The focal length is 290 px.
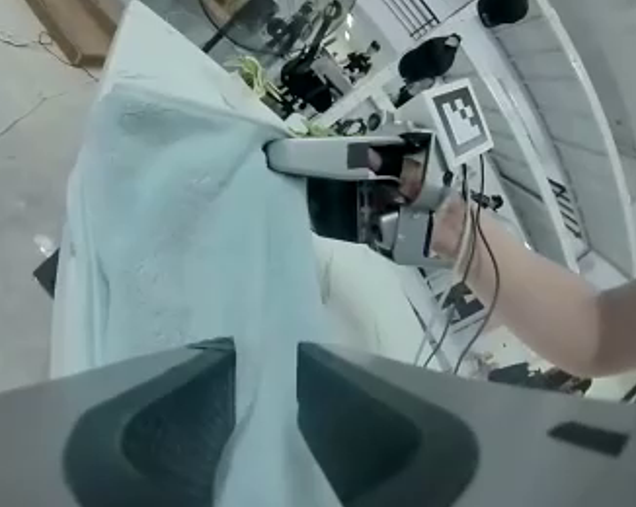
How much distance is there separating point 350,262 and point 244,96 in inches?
11.94

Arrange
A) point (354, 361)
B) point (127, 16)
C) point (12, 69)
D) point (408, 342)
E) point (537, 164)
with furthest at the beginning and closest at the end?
point (537, 164)
point (12, 69)
point (408, 342)
point (127, 16)
point (354, 361)

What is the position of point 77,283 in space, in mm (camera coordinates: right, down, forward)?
(-115, 19, 116)

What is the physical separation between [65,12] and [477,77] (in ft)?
6.94

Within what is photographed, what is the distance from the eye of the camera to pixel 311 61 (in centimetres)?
231.3

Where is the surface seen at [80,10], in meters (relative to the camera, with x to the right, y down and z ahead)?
(-1.332, -1.379, 0.991)

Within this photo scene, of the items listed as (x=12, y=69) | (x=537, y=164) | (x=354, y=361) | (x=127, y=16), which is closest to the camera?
(x=354, y=361)

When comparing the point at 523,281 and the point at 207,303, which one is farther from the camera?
the point at 523,281

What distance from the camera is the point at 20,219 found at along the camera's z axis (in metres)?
0.60

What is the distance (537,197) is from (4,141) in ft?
7.56

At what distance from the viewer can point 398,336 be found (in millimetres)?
491

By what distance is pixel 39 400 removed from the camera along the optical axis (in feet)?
0.17

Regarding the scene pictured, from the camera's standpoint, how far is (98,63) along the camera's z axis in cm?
108.6

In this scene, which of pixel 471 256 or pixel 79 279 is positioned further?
pixel 471 256

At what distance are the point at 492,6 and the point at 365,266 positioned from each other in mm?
1173

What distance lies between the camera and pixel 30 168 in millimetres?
665

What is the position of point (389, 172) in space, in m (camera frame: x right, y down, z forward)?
(0.057, -0.063, 0.228)

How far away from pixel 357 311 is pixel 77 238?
336 millimetres

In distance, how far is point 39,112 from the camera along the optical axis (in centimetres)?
74.4

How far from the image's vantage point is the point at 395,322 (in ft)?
1.68

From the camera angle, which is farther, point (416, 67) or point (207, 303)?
point (416, 67)

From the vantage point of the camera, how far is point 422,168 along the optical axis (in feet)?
0.72

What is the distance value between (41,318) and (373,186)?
2.843ft
